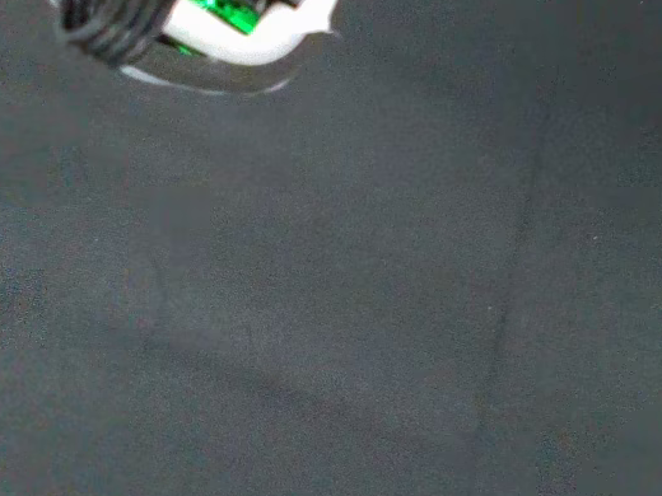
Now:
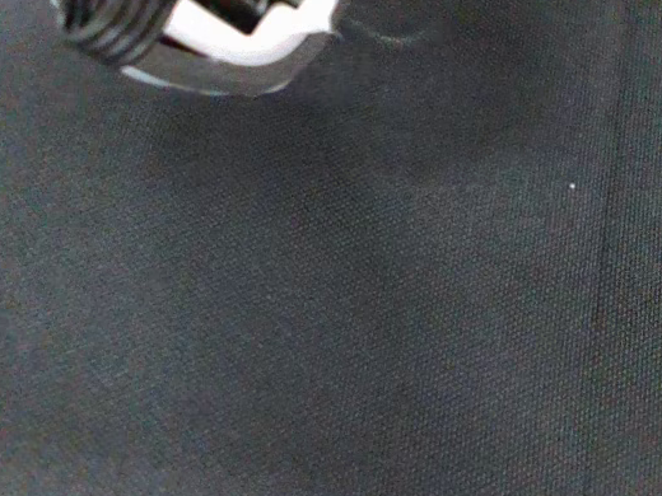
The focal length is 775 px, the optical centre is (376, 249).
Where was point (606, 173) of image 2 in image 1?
[511, 299]
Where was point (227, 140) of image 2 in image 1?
[346, 261]
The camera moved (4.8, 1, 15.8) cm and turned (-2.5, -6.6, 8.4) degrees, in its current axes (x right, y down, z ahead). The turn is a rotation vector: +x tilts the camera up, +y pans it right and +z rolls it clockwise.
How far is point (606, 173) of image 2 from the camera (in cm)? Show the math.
Same point in image 1: (511, 299)
Lens distortion: small
Without the rotation = (511, 299) rotated by (2.5, 6.6, -8.4) degrees = (608, 239)
Shift in y = 239 - 173 = 66 px
Pixels from centre = 239 - 249 = -10 px
Depth = (focal length · move down - pixels from centre · move ahead) / shift = (775 · 1 - (-10) · 15.8) / 66 = (775 - (-158)) / 66 = 933 / 66 = 14.1 cm
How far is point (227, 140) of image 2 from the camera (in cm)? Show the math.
Same point in image 1: (346, 261)
Lens distortion: small
Without the rotation = (346, 261) rotated by (2.5, 6.6, -8.4) degrees = (435, 225)
Shift in x = 435 - 227 = 208 px
Pixels from centre = 435 - 376 = 59 px
Depth = (focal length · move right - pixels from centre · move ahead) / shift = (775 · 4.8 - 59 · 15.8) / 208 = (3720 - 932.2) / 208 = 2787.8 / 208 = 13.4 cm
